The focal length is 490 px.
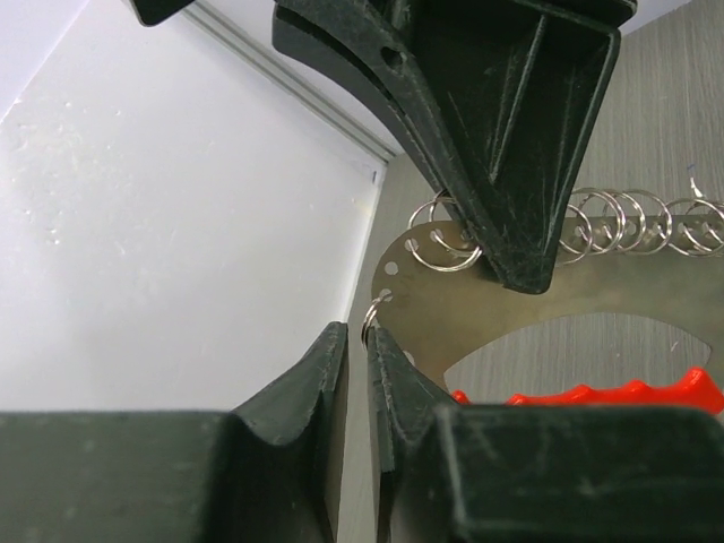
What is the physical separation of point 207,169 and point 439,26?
0.716 meters

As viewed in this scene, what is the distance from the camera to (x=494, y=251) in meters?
0.145

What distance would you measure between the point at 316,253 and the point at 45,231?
0.420 meters

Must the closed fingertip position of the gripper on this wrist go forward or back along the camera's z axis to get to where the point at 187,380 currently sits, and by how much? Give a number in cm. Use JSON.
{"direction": "forward", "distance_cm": 56.3}

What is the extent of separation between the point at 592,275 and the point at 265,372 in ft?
2.263

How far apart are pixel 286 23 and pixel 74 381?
0.628 metres

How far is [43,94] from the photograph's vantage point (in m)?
0.667

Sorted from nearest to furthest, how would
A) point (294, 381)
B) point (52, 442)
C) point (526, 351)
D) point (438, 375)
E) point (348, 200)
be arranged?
point (52, 442), point (294, 381), point (438, 375), point (526, 351), point (348, 200)

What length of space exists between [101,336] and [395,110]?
2.078 feet

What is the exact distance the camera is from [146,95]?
755 mm

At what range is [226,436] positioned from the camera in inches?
1.39

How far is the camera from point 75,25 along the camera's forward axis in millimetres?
708

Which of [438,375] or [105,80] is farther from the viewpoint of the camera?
[105,80]

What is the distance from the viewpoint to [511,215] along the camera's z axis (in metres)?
0.145

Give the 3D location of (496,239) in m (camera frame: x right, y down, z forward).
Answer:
(0.040, -0.010, 0.144)

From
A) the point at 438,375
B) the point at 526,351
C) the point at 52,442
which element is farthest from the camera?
the point at 526,351

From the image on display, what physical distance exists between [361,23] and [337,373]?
3.73 inches

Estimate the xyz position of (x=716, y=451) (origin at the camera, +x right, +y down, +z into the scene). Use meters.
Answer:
(0.024, 0.012, 0.033)

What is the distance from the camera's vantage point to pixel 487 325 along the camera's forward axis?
15.8 centimetres

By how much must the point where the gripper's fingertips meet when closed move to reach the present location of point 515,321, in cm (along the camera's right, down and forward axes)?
(5.2, -0.2, 1.0)

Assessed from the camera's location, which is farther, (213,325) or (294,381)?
(213,325)

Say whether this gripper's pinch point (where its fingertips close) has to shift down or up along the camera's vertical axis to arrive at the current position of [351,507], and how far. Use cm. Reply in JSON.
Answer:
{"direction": "down", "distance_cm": 30.2}

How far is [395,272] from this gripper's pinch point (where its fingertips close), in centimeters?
2.2

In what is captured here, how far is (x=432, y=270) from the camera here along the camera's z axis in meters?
0.152

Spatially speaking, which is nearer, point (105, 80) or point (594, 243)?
point (594, 243)

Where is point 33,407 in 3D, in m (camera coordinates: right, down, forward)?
(-0.404, 0.168, 0.596)

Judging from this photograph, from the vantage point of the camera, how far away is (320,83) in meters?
0.911
